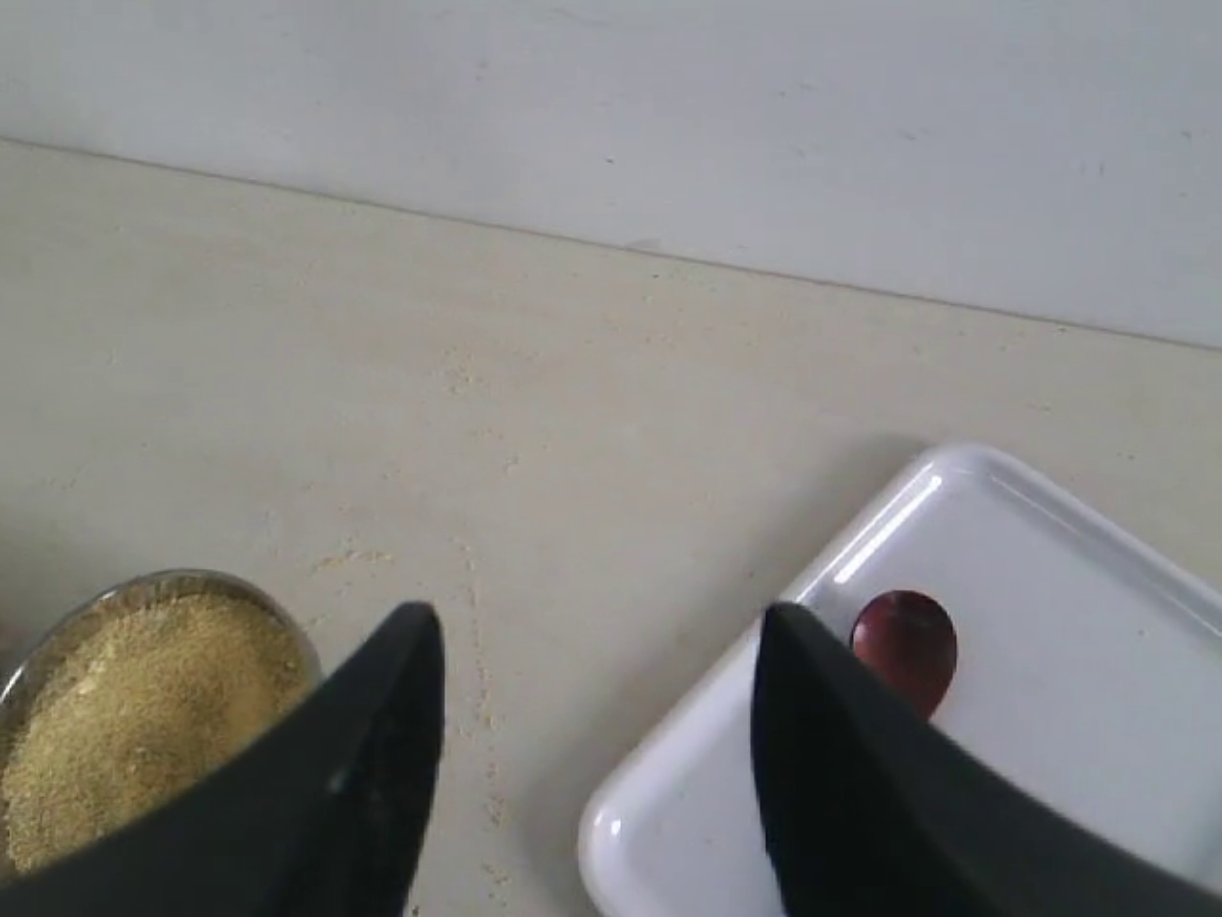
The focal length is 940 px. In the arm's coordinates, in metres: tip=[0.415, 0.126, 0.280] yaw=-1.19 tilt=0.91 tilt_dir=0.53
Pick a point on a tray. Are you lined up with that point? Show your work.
Tray: at (1083, 692)
Going straight down, the gripper lands at: (731, 883)
Offset right in the picture ≈ 0.146 m
Offset up in the picture ≈ 0.069 m
Picture right, in the arm's axes = (cos(yaw), sin(yaw)) = (cos(-1.19), sin(-1.19)) = (0.372, -0.928)
Picture up, in the arm's axes = (-sin(yaw), cos(yaw)) = (0.928, 0.372)
Move = offset right × picture right + offset up × picture up = 0.146 × (0.372, -0.928) + 0.069 × (0.928, 0.372) = (0.118, -0.110) m
Target = tip + move = (0.415, 0.126) + (0.118, -0.110) = (0.533, 0.016) m
Distance to move = √(0.118² + (-0.110)²) = 0.161 m
Lined up (within 0.02 m)? 0.161 ≥ 0.02, so no
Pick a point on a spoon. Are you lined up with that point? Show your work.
Spoon: at (905, 640)
Going straight down, the gripper lands at: (731, 883)
Offset right in the picture ≈ 0.078 m
Offset up in the picture ≈ 0.087 m
Picture right, in the arm's axes = (cos(yaw), sin(yaw)) = (cos(-1.19), sin(-1.19)) = (0.372, -0.928)
Picture up, in the arm's axes = (-sin(yaw), cos(yaw)) = (0.928, 0.372)
Move = offset right × picture right + offset up × picture up = 0.078 × (0.372, -0.928) + 0.087 × (0.928, 0.372) = (0.110, -0.040) m
Target = tip + move = (0.415, 0.126) + (0.110, -0.040) = (0.525, 0.086) m
Distance to move = √(0.110² + (-0.040)²) = 0.117 m
Lined up (within 0.02 m)? 0.117 ≥ 0.02, so no
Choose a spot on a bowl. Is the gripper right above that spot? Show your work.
Bowl: at (138, 593)
Going straight down, the gripper lands at: (731, 883)
Offset right in the picture ≈ -0.241 m
Offset up in the picture ≈ 0.108 m
Picture right, in the arm's axes = (cos(yaw), sin(yaw)) = (cos(-1.19), sin(-1.19)) = (0.372, -0.928)
Picture up, in the arm's axes = (-sin(yaw), cos(yaw)) = (0.928, 0.372)
Move = offset right × picture right + offset up × picture up = -0.241 × (0.372, -0.928) + 0.108 × (0.928, 0.372) = (0.011, 0.264) m
Target = tip + move = (0.415, 0.126) + (0.011, 0.264) = (0.426, 0.390) m
Distance to move = √(0.011² + 0.264²) = 0.264 m
Lined up (within 0.02 m)? 0.264 ≥ 0.02, so no
